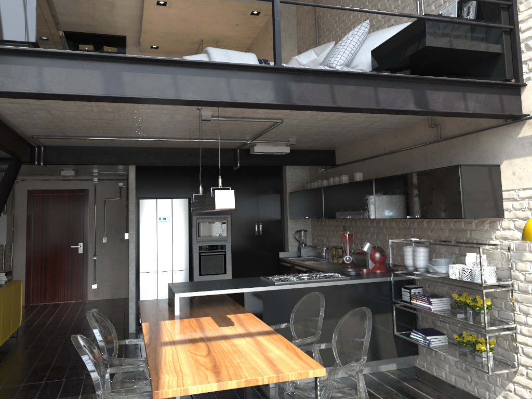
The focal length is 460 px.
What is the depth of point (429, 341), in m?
4.213
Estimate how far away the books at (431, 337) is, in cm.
422.7
